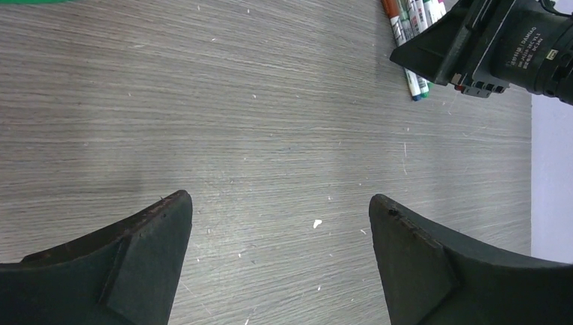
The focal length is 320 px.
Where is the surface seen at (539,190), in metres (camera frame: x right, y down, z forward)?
(0.468, 0.052, 0.593)

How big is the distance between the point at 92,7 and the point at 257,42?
0.395 ft

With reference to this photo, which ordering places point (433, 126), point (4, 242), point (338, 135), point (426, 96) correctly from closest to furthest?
point (4, 242), point (338, 135), point (426, 96), point (433, 126)

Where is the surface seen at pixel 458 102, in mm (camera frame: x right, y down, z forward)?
(241, -84, 450)

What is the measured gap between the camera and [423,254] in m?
0.091

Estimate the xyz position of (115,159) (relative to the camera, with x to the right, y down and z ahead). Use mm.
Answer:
(-113, -2, 211)

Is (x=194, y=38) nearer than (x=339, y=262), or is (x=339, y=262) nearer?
(x=194, y=38)

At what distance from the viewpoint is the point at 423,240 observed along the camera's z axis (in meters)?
0.092

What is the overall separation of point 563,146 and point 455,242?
0.651m

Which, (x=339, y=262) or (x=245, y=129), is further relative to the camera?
(x=339, y=262)

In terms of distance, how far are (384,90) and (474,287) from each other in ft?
1.053

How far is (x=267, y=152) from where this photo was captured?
276mm

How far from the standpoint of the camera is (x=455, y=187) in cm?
44.5

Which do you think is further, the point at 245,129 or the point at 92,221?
the point at 245,129

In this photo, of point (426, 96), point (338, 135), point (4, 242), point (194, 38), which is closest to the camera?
point (4, 242)

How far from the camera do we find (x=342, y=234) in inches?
12.80

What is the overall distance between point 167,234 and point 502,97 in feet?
1.918

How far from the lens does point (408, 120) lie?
1.265 ft

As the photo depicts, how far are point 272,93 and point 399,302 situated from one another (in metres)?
0.207

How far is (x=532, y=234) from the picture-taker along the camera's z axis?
598 millimetres

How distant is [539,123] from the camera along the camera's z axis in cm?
59.0

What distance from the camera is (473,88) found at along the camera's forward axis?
0.953 ft

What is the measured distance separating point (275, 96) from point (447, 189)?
0.945 ft
